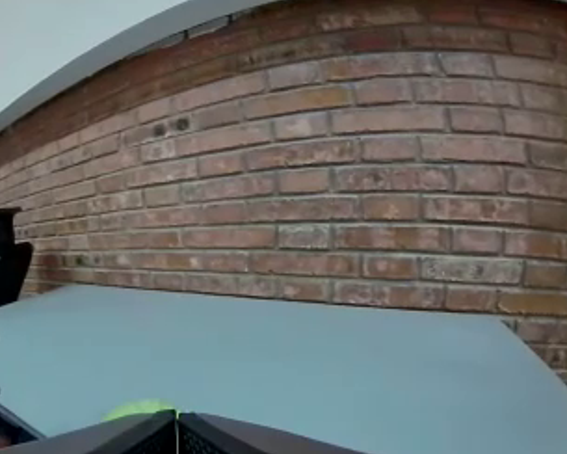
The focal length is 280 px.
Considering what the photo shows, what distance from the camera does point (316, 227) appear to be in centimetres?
62.1

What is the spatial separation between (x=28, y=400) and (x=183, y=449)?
0.331 metres

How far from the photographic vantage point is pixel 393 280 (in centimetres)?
59.7

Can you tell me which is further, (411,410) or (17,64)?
(17,64)

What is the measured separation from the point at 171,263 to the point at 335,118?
51.4 centimetres

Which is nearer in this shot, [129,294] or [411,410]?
[411,410]

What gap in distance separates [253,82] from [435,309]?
0.613 m

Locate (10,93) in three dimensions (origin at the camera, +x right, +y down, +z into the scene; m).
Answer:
(-0.842, -0.505, 0.615)

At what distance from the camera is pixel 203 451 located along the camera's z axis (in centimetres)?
7.3

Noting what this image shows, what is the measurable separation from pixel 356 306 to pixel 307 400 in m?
0.332

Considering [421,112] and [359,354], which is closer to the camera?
[359,354]

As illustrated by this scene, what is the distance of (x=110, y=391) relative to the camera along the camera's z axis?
0.271 metres

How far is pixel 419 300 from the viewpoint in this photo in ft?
1.929

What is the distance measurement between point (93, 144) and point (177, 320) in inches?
24.18

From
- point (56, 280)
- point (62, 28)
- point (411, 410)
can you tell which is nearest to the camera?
point (411, 410)

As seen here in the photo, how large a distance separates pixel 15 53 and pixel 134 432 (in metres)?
1.174

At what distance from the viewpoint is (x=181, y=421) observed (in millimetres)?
82

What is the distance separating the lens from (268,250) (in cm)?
64.2

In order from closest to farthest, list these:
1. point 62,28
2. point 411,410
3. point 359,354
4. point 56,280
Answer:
point 411,410, point 359,354, point 62,28, point 56,280

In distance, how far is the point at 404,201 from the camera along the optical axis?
587 mm

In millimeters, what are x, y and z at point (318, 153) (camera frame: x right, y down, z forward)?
(76, -151, 611)

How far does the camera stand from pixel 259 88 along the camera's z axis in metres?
0.623

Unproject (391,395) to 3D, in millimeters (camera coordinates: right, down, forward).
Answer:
(144, 195, 320)
